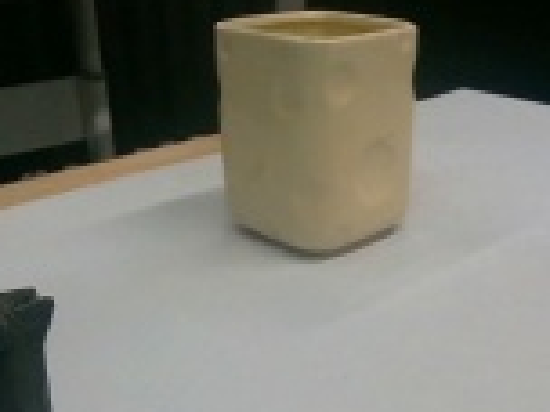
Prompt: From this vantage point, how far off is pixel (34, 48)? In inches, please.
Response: about 84.5 in

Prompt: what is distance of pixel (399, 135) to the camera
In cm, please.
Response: about 41.0 cm

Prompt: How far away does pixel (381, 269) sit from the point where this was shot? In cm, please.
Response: about 39.2 cm

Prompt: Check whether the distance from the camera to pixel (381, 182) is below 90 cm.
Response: yes

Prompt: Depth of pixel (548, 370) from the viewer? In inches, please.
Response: about 11.8 in

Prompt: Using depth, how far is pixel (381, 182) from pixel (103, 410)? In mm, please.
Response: about 191 mm

